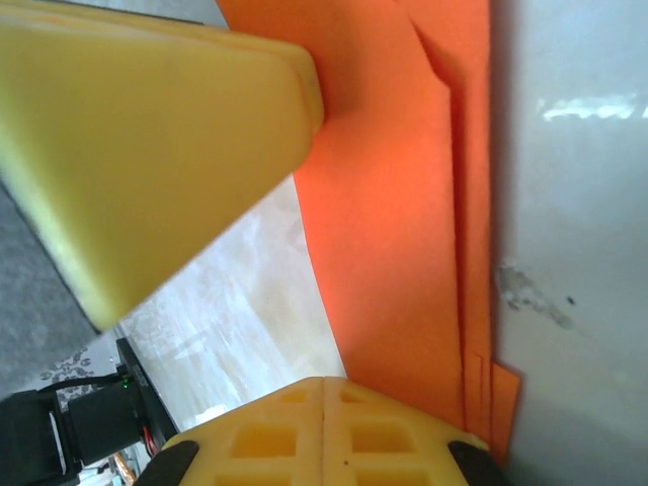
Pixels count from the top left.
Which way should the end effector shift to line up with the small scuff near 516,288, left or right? right
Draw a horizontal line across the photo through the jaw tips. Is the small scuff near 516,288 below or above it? Above.
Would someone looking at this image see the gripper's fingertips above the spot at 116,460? Yes.
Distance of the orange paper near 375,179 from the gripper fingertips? 5 cm.
